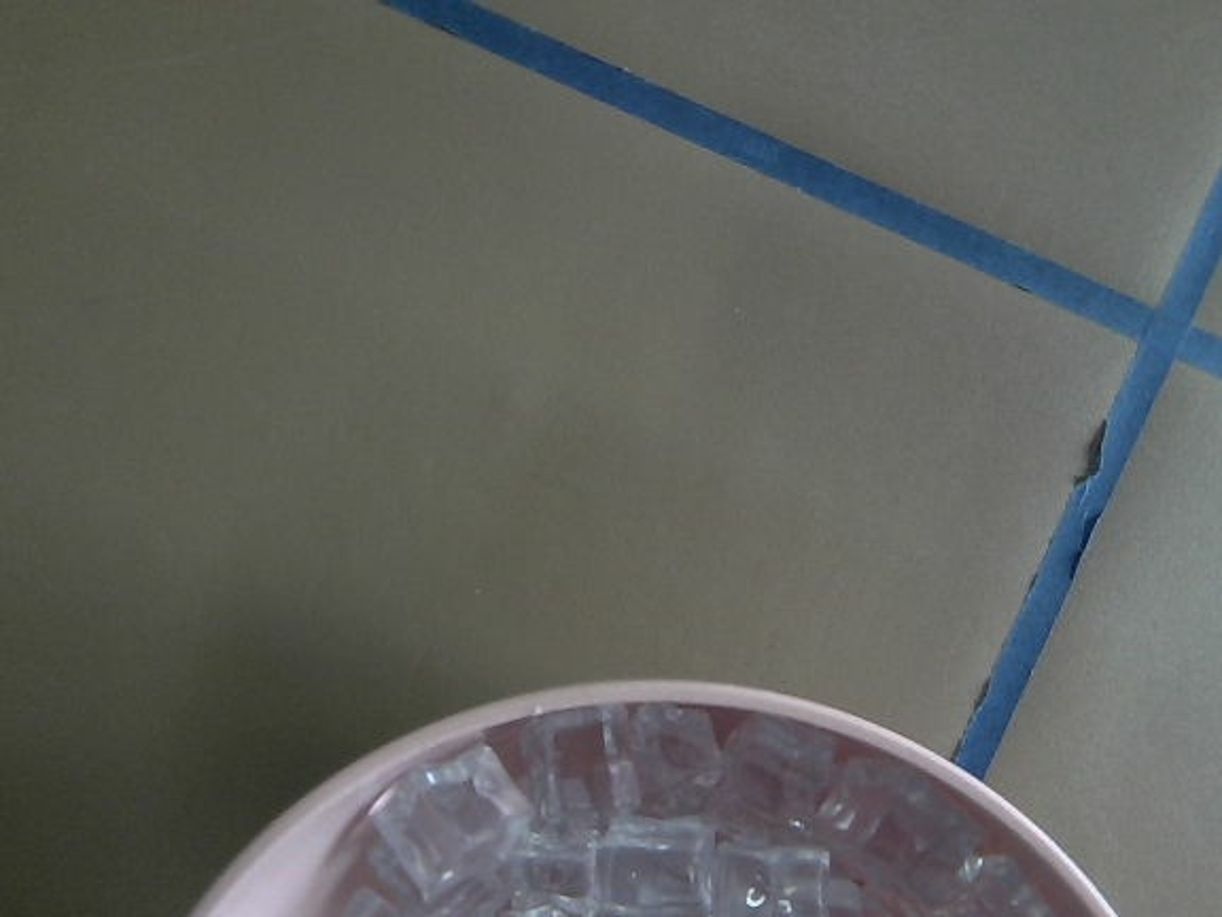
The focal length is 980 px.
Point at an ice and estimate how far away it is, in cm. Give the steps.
Pixel: (455, 816)
Edge pixels: (398, 857), (512, 779)
Apparent span = √((512 − 398)² + (857 − 779)²) = 138 px
True span ≈ 3.1 cm
Depth = focal length × true span ÷ apparent span = 980 × 3.1 ÷ 138 = 22.0 cm
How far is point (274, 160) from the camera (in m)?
0.267
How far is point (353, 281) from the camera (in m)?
0.268
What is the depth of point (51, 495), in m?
0.270
